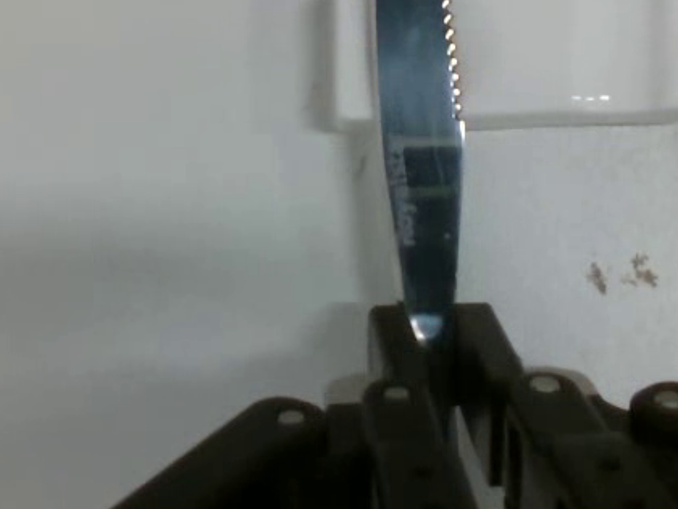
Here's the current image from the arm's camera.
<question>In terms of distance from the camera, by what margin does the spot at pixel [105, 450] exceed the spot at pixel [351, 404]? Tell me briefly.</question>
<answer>Roughly 7.7 cm.</answer>
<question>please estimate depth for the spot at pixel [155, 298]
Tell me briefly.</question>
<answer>23.2 cm, roughly.</answer>
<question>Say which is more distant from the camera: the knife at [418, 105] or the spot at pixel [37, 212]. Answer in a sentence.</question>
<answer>It would be the spot at pixel [37, 212].</answer>
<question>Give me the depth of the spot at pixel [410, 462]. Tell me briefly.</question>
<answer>Around 12.3 cm.</answer>
